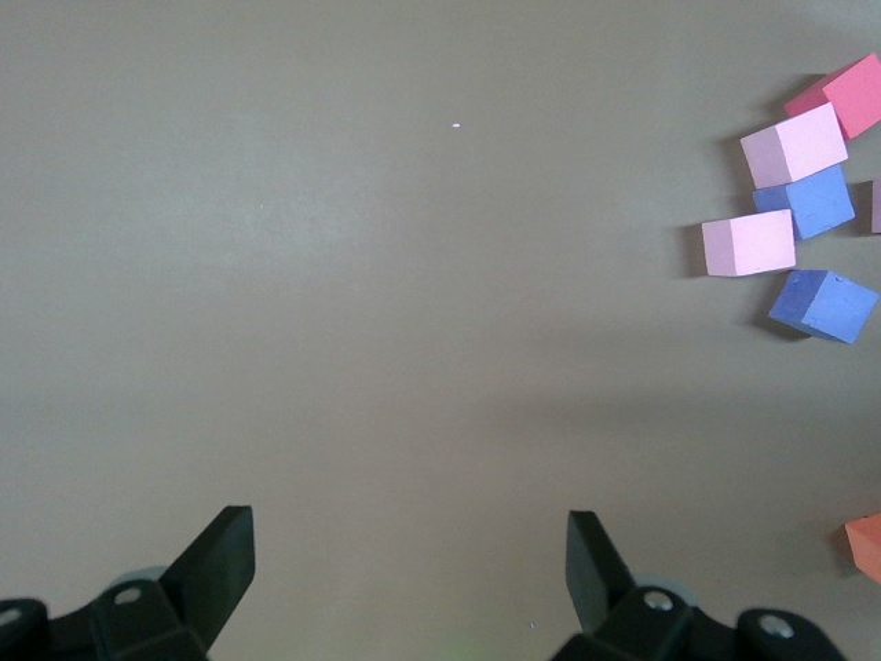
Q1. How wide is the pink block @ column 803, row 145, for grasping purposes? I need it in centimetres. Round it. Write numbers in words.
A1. Six centimetres

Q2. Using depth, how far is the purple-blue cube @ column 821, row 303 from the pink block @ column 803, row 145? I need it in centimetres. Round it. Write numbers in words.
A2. Seventeen centimetres

